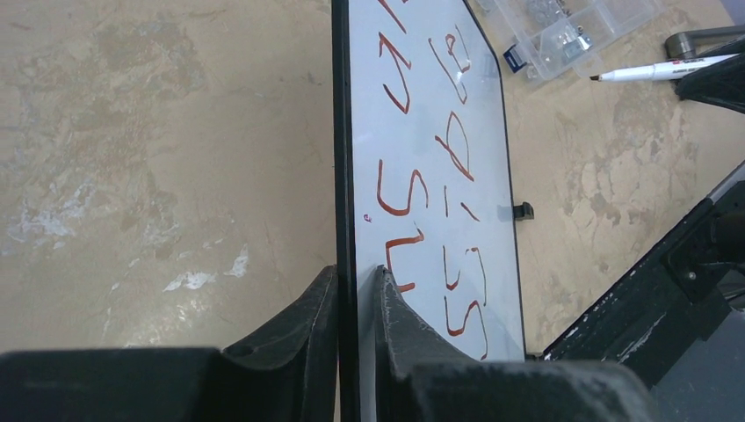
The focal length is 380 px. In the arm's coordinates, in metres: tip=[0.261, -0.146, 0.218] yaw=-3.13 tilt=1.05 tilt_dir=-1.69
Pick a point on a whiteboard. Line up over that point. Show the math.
Whiteboard: at (430, 160)
Where the gripper would land: (314, 282)
Error right in the image ≈ 0.048 m
Error up in the image ≈ 0.064 m
Image right, in the arm's axes = (cos(yaw), sin(yaw)) = (cos(-3.13), sin(-3.13)) = (-1.000, -0.012)
Image up, in the arm's axes = (-sin(yaw), cos(yaw)) = (0.012, -1.000)
Move = error right * image right + error up * image up = 0.048 * (-1.000, -0.012) + 0.064 * (0.012, -1.000) = (-0.047, -0.065) m
New position = tip + move = (0.261, -0.146) + (-0.047, -0.065) = (0.214, -0.211) m
Length of the move = sqrt((-0.047)^2 + (-0.065)^2) = 0.080 m
Lined up before moving (within 0.02 m)? 0.080 >= 0.02, so no
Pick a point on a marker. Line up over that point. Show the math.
Marker: at (669, 70)
Where the gripper would land: (314, 282)
Error right in the image ≈ 0.188 m
Error up in the image ≈ 0.124 m
Image right, in the arm's axes = (cos(yaw), sin(yaw)) = (cos(-3.13), sin(-3.13)) = (-1.000, -0.012)
Image up, in the arm's axes = (-sin(yaw), cos(yaw)) = (0.012, -1.000)
Move = error right * image right + error up * image up = 0.188 * (-1.000, -0.012) + 0.124 * (0.012, -1.000) = (-0.187, -0.126) m
New position = tip + move = (0.261, -0.146) + (-0.187, -0.126) = (0.074, -0.272) m
Length of the move = sqrt((-0.187)^2 + (-0.126)^2) = 0.225 m
Lined up before moving (within 0.02 m)? 0.225 >= 0.02, so no
